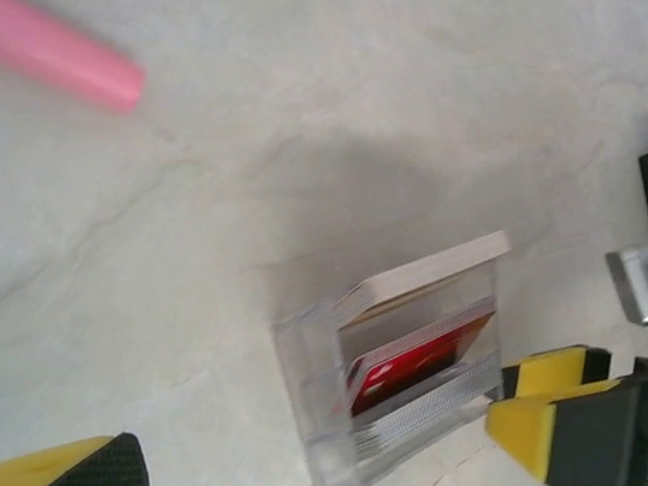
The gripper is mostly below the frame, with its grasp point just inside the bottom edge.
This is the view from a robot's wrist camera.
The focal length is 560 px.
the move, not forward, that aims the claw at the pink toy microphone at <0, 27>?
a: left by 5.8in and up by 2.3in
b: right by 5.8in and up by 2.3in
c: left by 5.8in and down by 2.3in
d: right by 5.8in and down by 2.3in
a: left by 5.8in and up by 2.3in

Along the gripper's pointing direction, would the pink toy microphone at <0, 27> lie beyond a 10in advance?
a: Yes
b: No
b: No

